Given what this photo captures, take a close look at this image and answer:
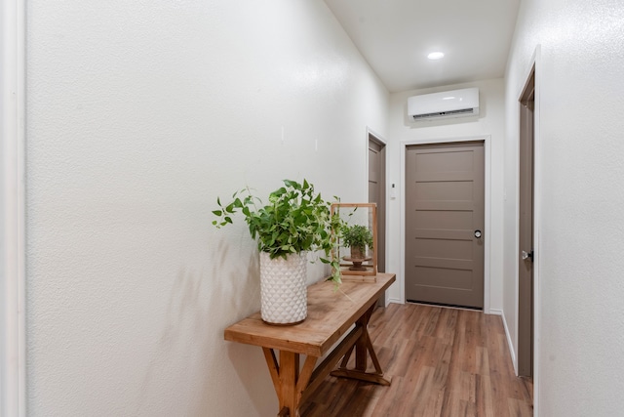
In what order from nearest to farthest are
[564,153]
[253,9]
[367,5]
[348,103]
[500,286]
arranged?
[564,153] < [253,9] < [367,5] < [348,103] < [500,286]

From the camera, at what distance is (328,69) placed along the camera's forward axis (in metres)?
2.65

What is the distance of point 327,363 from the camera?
195 centimetres

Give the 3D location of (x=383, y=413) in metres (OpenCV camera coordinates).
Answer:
(0.42, 1.21, 2.16)

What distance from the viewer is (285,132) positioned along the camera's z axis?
2.06 metres

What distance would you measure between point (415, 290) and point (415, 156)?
64.0 inches

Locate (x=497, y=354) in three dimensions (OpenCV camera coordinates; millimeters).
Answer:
(1520, 1197, 2994)

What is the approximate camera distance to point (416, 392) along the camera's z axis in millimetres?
2406

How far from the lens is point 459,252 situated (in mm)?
4262

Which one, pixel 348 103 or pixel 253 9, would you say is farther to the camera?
pixel 348 103

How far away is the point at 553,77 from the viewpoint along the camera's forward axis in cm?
159

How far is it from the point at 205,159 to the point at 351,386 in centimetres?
189

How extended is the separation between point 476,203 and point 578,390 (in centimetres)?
325

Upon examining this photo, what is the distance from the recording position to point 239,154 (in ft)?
5.42

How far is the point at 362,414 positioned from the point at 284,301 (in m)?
1.14

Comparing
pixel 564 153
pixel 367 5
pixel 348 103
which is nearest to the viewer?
pixel 564 153

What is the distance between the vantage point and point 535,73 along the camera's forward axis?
1972 mm

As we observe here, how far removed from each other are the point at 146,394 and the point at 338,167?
2.09 metres

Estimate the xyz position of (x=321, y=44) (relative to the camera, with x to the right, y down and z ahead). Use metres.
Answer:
(0.06, -1.13, 2.52)

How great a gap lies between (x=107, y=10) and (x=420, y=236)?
398 cm

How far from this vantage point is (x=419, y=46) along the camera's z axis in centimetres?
325

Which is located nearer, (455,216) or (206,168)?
(206,168)

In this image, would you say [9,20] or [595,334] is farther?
[595,334]
